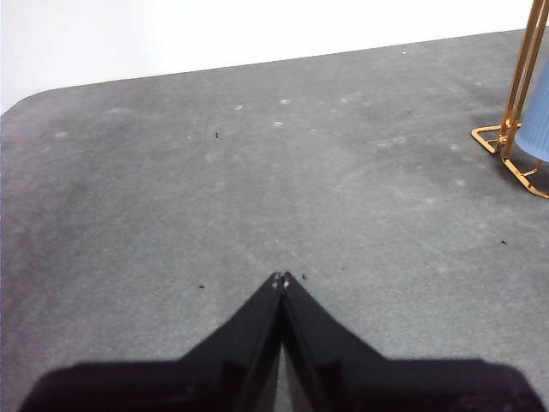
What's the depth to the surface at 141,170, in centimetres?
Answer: 42.0 cm
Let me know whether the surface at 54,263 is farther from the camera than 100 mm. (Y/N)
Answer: Y
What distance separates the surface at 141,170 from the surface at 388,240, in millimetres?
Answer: 271 mm
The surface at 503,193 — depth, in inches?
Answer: 12.8 in
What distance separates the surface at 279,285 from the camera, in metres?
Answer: 0.117 m
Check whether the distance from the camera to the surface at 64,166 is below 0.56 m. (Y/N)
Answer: Y
